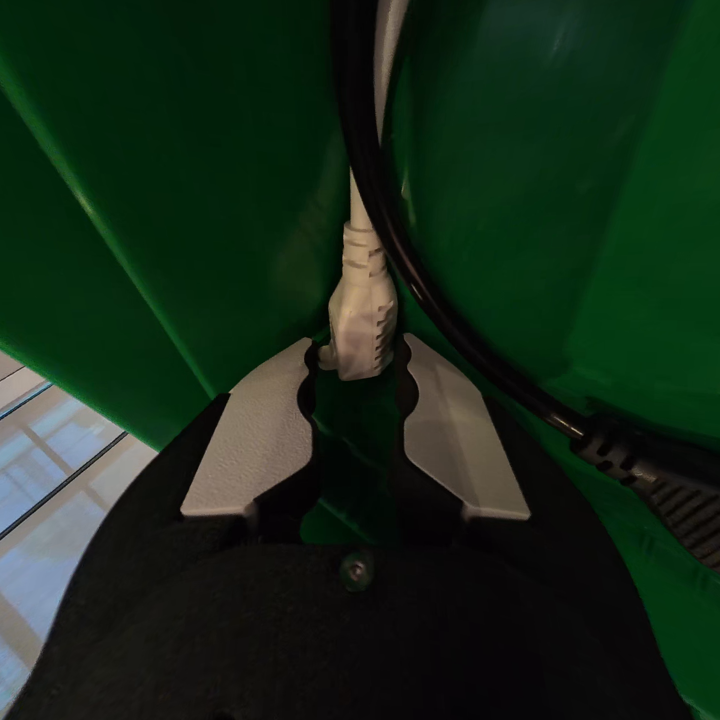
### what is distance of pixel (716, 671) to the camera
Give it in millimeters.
The depth is 117 mm.

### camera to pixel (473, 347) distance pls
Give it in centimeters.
Around 10.5 cm.

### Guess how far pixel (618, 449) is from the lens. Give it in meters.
0.091 m from the camera.

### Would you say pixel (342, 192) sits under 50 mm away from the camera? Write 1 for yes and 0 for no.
0

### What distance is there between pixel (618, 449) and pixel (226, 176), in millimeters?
Close to 128 mm.

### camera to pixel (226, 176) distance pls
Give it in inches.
About 2.5 in from the camera.

